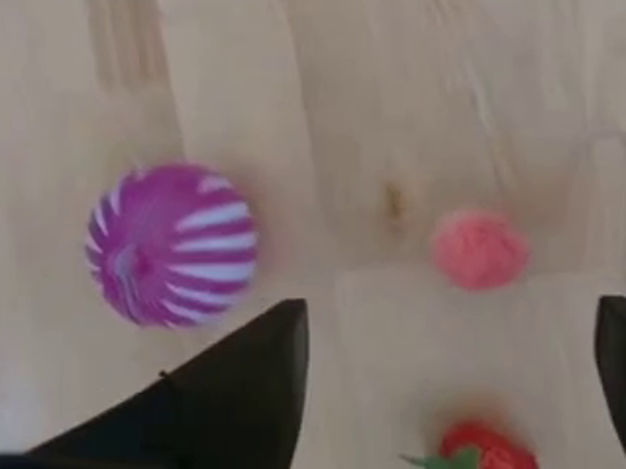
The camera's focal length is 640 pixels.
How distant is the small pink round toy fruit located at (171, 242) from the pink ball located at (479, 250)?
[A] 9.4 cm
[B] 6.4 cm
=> [A] 9.4 cm
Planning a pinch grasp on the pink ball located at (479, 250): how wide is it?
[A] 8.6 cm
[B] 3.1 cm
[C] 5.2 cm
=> [B] 3.1 cm
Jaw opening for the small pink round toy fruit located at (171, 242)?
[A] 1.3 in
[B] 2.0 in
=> [B] 2.0 in
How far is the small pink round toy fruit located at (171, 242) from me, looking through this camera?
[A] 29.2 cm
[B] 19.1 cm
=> [B] 19.1 cm
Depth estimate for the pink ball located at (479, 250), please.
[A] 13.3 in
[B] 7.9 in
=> [B] 7.9 in
